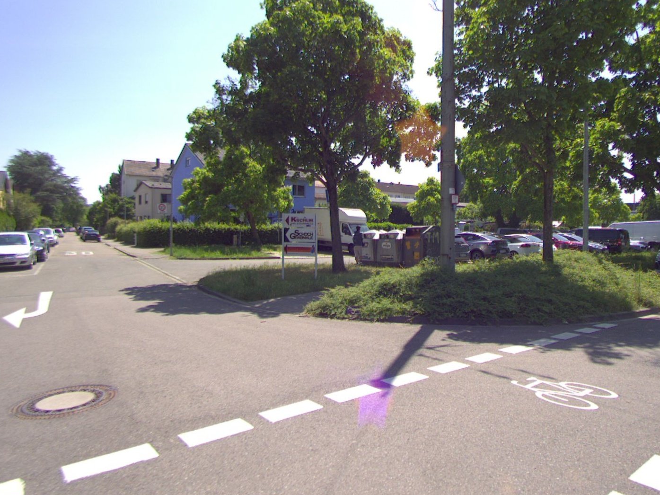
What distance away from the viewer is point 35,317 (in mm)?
8878

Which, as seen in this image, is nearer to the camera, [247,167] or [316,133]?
[316,133]

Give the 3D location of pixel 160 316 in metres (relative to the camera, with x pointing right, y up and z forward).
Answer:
(-3.03, -1.19, 8.72)

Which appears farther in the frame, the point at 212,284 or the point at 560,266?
the point at 212,284

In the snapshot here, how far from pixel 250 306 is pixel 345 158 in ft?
29.3

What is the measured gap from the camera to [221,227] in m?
37.9

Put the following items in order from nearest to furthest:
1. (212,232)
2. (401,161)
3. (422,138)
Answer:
(422,138)
(401,161)
(212,232)

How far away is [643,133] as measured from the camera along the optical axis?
1795 centimetres

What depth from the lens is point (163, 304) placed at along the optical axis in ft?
33.1

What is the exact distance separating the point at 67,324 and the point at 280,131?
347 inches

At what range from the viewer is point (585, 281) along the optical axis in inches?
392

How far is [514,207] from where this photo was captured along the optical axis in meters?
54.7

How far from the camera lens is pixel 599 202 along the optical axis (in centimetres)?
6883

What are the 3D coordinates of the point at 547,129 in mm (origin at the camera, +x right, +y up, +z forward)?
(5177, 2704, 10768)

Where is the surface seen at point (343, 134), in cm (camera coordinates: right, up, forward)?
(57, 451, 1928)

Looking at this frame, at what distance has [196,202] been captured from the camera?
31.5m

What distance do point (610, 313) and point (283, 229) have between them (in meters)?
9.01

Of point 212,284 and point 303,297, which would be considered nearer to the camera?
point 303,297

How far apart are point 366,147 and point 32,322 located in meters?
12.7

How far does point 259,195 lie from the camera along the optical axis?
2966 centimetres

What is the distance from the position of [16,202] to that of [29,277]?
5840 cm

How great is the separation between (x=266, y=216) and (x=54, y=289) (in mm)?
28931

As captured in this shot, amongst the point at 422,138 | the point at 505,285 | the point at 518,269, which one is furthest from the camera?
the point at 422,138
